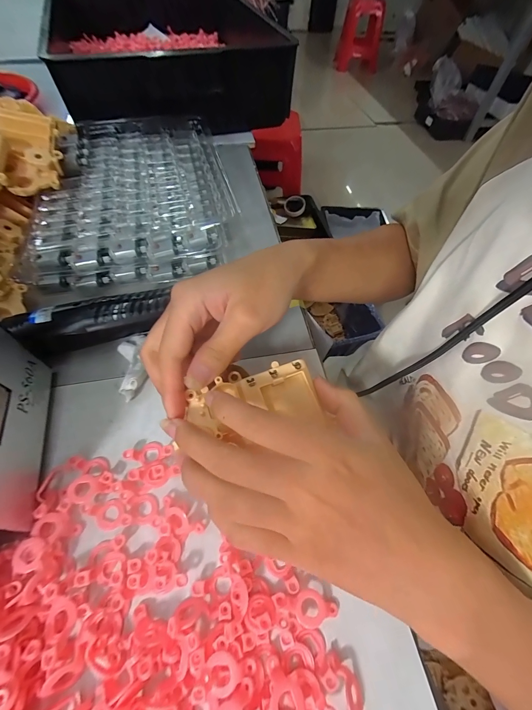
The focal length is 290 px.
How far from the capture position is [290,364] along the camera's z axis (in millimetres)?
195

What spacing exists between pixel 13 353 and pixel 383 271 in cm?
31.9

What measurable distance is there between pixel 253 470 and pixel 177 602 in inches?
4.24

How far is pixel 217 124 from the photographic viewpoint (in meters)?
0.45

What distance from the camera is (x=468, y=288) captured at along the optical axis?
0.20 metres

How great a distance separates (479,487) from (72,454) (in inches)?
10.91

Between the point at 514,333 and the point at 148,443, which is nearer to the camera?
the point at 514,333

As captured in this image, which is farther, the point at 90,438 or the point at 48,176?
the point at 48,176

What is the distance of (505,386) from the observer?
0.18 metres

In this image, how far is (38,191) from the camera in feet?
1.02

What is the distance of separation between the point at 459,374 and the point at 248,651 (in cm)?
20.6

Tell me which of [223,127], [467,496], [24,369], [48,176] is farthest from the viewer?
[223,127]

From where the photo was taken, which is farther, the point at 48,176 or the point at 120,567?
the point at 48,176

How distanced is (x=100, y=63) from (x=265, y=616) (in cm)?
57.4

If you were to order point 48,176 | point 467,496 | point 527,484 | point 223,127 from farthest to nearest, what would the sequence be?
point 223,127 → point 48,176 → point 467,496 → point 527,484

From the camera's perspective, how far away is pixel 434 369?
21.8 centimetres

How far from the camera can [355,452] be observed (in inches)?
5.61

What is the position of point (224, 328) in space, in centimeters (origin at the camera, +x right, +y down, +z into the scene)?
(-2.5, -1.6, 17.4)

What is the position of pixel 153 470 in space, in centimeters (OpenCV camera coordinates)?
(-7.8, 8.0, 20.2)

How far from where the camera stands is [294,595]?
0.17 meters

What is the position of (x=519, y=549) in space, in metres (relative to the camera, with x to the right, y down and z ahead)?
(0.141, 0.108, 0.161)

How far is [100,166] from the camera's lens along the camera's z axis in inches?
13.91

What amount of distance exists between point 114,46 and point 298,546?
95.1 centimetres
